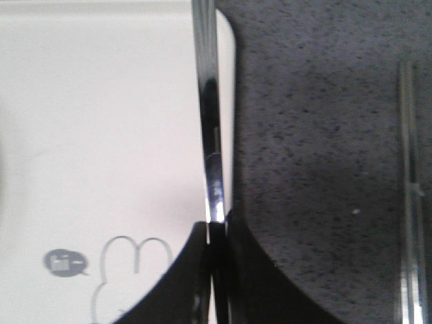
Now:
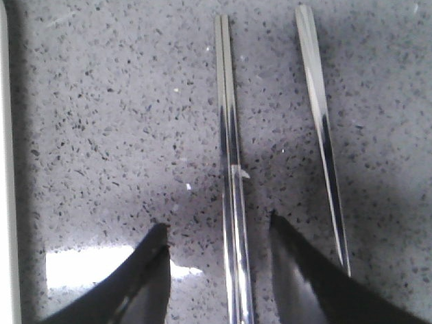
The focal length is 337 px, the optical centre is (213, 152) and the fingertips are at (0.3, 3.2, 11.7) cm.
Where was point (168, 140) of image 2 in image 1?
[352, 156]
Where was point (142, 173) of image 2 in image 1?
[328, 179]
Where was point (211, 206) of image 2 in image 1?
[388, 215]
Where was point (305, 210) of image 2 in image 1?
out of view
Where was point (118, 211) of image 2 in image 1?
[306, 207]
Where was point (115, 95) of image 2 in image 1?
[310, 115]
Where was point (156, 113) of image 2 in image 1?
[344, 133]
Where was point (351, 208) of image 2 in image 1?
out of view
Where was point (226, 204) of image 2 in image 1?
[402, 215]
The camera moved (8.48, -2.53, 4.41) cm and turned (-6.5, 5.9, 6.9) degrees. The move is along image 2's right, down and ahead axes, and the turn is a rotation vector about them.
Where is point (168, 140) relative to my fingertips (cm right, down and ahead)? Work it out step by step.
In image 1: (352, 156)
Lens distortion: small
Corrected for the turn = (352, 156) rotated by (6.5, -5.9, -6.9) degrees = (311, 104)
Disparity in x = 311 − 168 = 143 px
Pixels from centre = 311 − 213 = 98 px
Depth = (focal length × move right − pixels from centre × move ahead) / disparity = (337 × 8.48 − 98 × 4.41) / 143 = (2857.76 − 432.18) / 143 = 2425.58 / 143 = 17.0 cm
Right of the camera = (x − centre x) × depth / focal length = (168 − 213) × 17.0 / 337 = -2.3 cm
Down from the camera = (y − centre y) × depth / focal length = (140 − 152) × 17.0 / 337 = -0.6 cm
Offset = (right, down, depth) − fingertips = (-2.3, -0.6, 17.0) − (0.3, 3.2, 11.7) = (-2.6, -3.8, 5.3) cm
If I closed now, would that point be between the fingertips? no
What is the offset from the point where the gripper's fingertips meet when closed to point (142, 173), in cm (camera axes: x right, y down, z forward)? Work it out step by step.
In image 1: (328, 179)
Lens distortion: small
Corrected for the turn = (328, 179) rotated by (6.5, -5.9, -6.9) degrees = (290, 129)
Disparity in x = 290 − 142 = 148 px
Pixels from centre = 290 − 213 = 77 px
Depth = (focal length × move right − pixels from centre × move ahead) / disparity = (337 × 8.48 − 77 × 4.41) / 148 = (2857.76 − 339.57) / 148 = 2518.19 / 148 = 17.0 cm
Right of the camera = (x − centre x) × depth / focal length = (142 − 213) × 17.0 / 337 = -3.6 cm
Down from the camera = (y − centre y) × depth / focal length = (173 − 152) × 17.0 / 337 = 1.1 cm
Offset = (right, down, depth) − fingertips = (-3.6, 1.1, 17.0) − (0.3, 3.2, 11.7) = (-3.9, -2.1, 5.3) cm
If I closed now, would that point be between the fingertips? no
